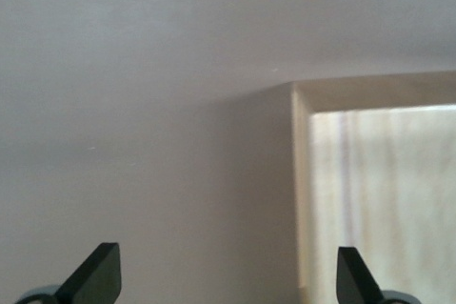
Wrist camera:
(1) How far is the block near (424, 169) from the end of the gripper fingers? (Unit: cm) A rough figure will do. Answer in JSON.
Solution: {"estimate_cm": 24}
